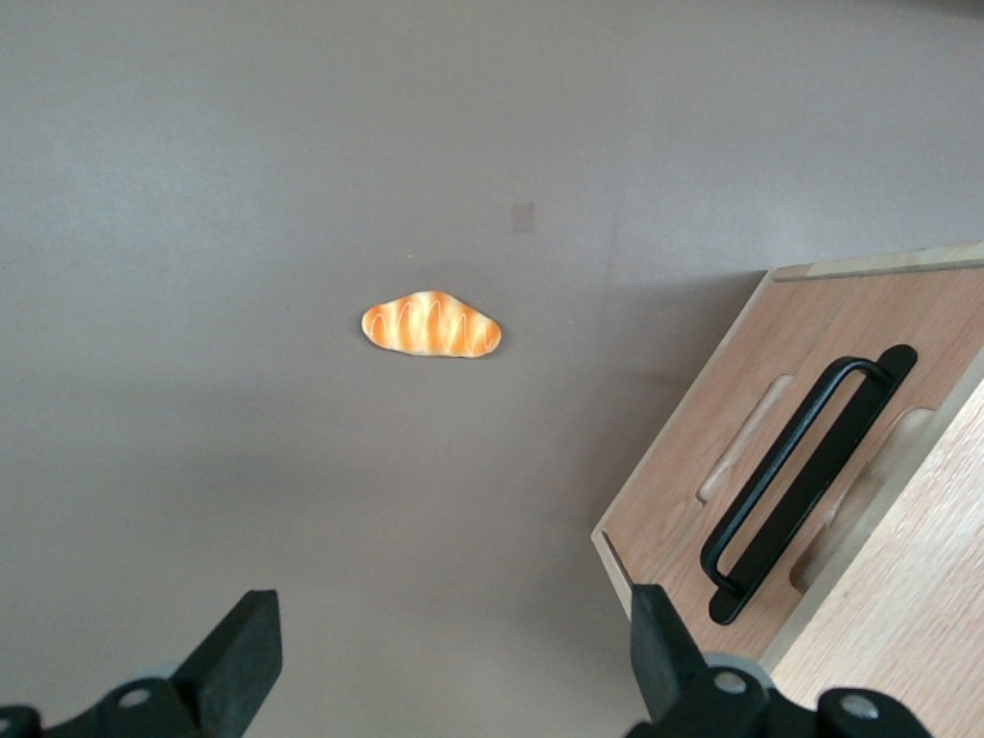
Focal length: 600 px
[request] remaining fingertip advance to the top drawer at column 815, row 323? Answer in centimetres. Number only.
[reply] 32
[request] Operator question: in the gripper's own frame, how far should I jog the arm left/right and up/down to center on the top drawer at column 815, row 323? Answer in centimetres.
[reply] 27 to the right, then 4 up
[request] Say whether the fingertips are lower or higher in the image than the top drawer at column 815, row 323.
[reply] lower
